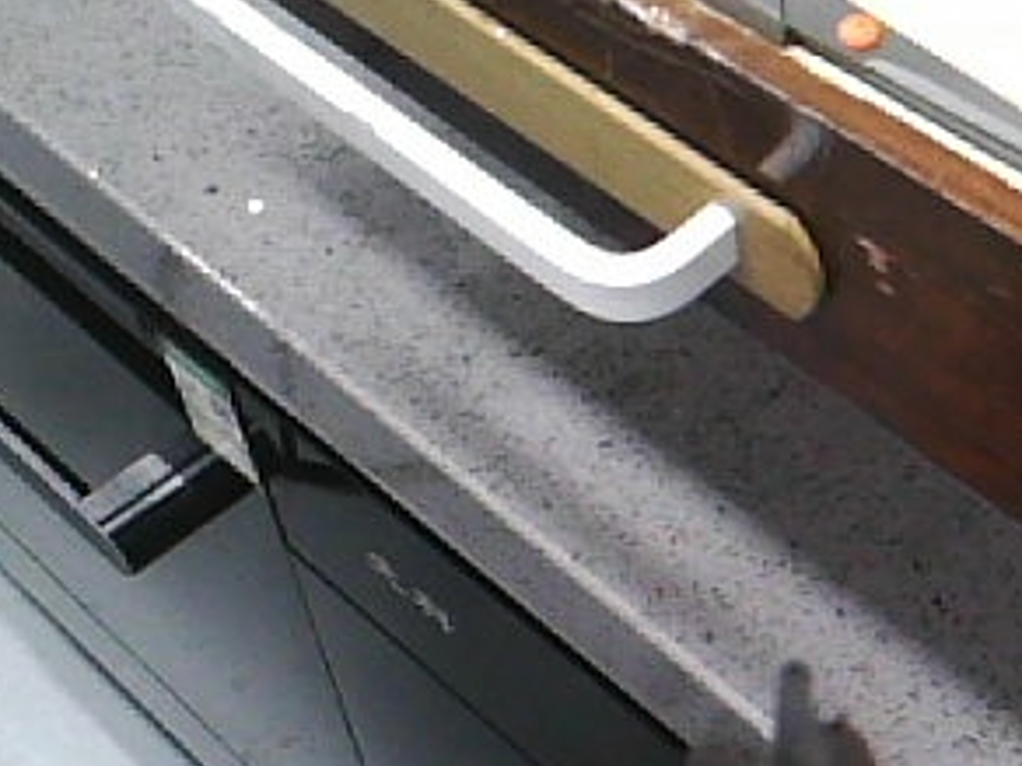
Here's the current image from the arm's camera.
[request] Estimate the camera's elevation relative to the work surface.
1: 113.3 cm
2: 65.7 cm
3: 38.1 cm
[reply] 3
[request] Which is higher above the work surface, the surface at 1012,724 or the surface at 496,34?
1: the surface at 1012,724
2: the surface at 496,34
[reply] 2
